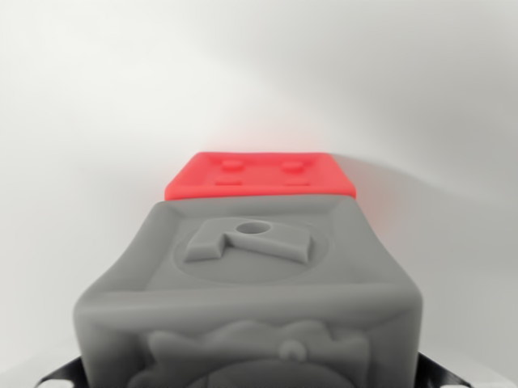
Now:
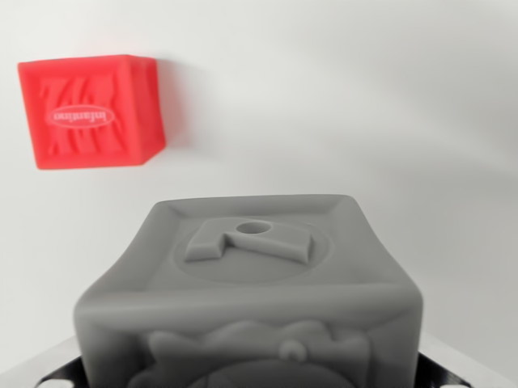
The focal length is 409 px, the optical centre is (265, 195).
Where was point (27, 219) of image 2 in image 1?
hidden
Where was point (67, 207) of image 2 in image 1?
hidden
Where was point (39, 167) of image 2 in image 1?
hidden
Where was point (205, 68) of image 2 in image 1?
[402, 171]
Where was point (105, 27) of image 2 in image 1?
[265, 106]
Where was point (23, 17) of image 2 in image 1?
[144, 84]
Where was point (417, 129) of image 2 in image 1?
out of view
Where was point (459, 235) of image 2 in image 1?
out of view
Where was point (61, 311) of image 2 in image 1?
out of view
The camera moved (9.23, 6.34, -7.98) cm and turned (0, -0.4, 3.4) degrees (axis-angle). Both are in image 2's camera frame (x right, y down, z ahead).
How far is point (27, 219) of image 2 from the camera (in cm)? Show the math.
Match in image 1: hidden, so can't triangulate
Depth by eye: about 27.3 cm
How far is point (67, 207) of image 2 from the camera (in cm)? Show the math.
Match in image 1: hidden, so can't triangulate
Depth by eye: about 27.1 cm
